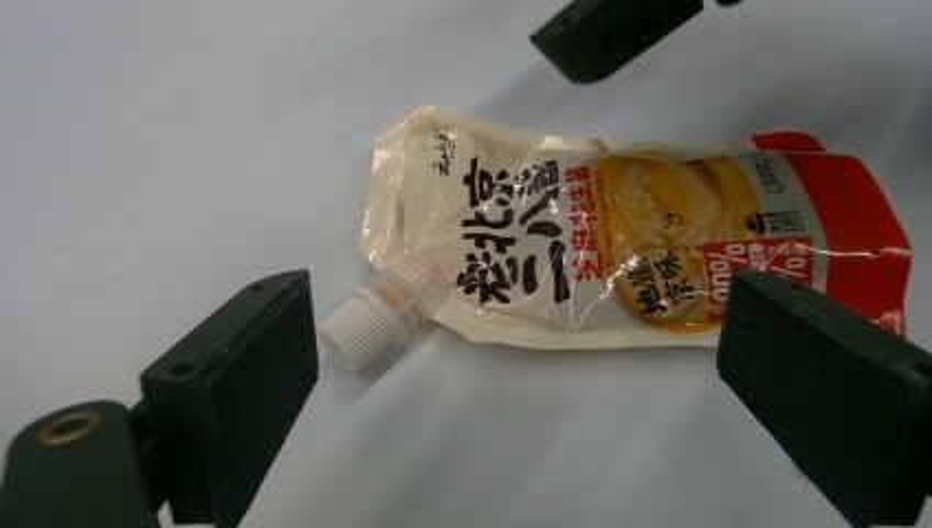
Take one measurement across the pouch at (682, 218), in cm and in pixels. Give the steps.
Physical size ≈ 16.3 cm
Edges: (361, 240), (888, 204)
Size in the image = √((888 - 361)² + (240 - 204)²) = 528 px
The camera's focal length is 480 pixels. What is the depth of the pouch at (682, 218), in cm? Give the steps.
Distance from the camera = focal length · physical size / size in the image = 480 · 16.3 / 528 = 14.8 cm
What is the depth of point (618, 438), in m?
0.126
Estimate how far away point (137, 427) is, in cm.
6.4
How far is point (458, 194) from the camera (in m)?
0.157
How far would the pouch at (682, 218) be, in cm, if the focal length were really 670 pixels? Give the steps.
Distance from the camera = focal length · physical size / size in the image = 670 · 16.3 / 528 = 20.7 cm
